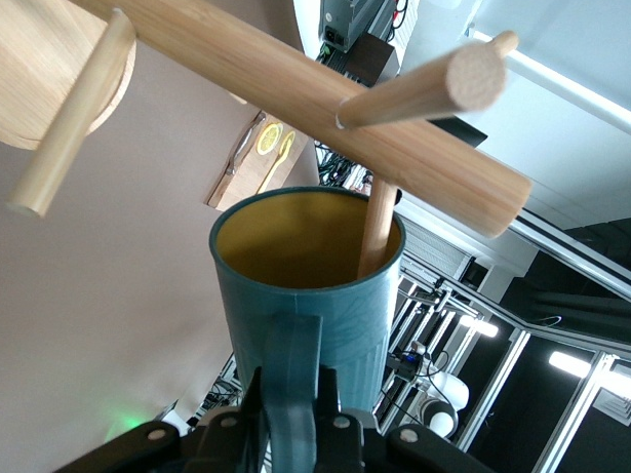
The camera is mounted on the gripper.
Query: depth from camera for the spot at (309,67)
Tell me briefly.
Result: Estimated at 0.134 metres.
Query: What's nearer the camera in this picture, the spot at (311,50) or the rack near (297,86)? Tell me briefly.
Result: The rack near (297,86).
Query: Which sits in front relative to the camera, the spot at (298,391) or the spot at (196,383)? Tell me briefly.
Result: The spot at (298,391) is closer.
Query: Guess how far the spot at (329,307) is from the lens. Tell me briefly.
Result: I'd say 0.136 metres.
